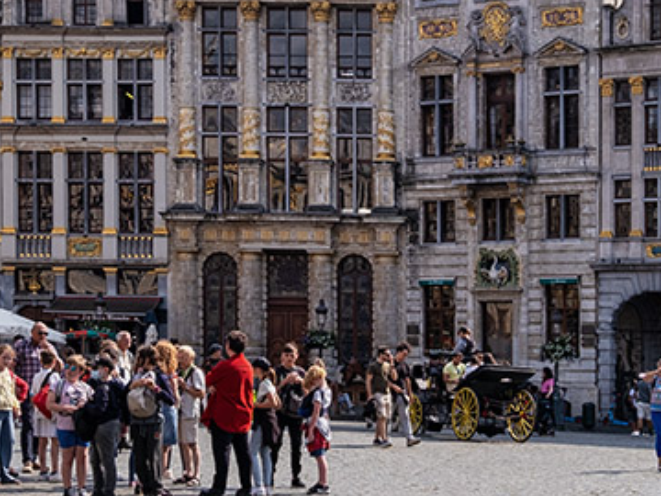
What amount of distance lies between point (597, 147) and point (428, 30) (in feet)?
19.9

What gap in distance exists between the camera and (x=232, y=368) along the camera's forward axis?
20.6 m

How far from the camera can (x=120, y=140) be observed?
54.6 meters

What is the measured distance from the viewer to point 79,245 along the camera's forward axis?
54.7 metres

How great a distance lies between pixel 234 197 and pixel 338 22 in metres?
5.85

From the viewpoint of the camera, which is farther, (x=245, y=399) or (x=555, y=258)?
(x=555, y=258)

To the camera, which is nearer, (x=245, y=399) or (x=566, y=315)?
(x=245, y=399)

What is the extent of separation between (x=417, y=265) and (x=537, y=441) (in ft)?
55.3

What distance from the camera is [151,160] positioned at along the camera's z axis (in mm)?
54669

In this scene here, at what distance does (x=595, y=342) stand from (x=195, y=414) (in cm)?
2805

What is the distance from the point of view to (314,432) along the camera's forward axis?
22846 millimetres

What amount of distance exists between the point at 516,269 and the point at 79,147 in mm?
13256

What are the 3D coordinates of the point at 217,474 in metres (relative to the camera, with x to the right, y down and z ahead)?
(-1.25, 2.51, 20.84)

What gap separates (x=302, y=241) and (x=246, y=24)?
251 inches

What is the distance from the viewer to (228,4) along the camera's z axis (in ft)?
175

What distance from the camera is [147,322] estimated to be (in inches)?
2149

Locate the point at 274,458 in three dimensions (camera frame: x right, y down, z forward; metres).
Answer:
(-0.67, 2.51, 22.47)

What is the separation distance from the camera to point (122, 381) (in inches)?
807

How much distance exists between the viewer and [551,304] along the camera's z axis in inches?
2032

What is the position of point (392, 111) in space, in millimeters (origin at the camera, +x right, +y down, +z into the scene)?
(1759, -3912, 53448)
